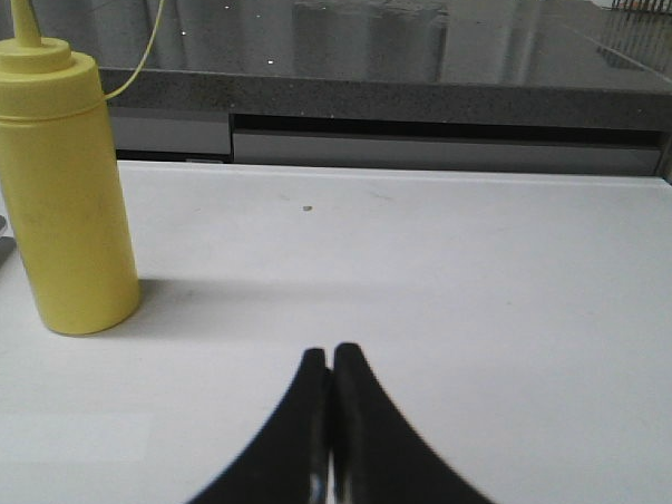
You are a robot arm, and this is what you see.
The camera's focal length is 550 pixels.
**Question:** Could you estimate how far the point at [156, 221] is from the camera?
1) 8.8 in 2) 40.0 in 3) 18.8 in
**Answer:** 3

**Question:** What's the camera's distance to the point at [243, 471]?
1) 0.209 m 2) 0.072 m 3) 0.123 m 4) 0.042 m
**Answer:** 2

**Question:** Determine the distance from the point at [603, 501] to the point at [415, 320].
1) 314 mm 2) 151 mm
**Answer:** 2

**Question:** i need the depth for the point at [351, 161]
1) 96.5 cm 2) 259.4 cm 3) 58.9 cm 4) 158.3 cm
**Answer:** 3

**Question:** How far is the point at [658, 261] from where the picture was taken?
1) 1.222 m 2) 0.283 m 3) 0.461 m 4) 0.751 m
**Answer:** 3

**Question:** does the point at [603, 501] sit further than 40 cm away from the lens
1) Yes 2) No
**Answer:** 2

